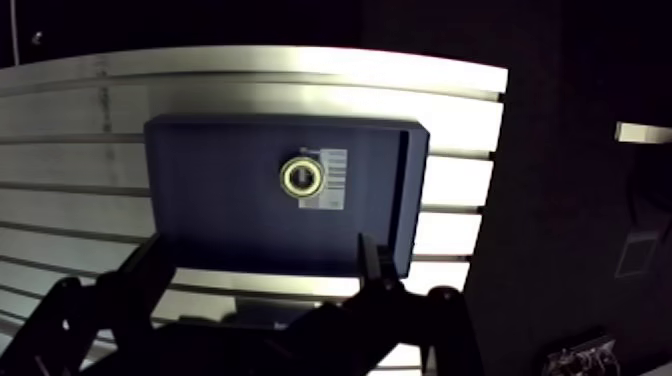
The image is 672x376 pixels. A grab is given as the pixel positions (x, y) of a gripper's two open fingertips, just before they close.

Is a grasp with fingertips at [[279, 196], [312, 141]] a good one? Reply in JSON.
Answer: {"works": true}

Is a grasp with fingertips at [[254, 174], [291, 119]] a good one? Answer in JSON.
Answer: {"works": false, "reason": "misses"}

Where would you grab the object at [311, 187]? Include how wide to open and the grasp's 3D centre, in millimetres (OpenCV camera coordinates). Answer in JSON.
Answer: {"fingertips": [[268, 168], [338, 181]], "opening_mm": 54, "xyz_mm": [-22, -18, 295]}

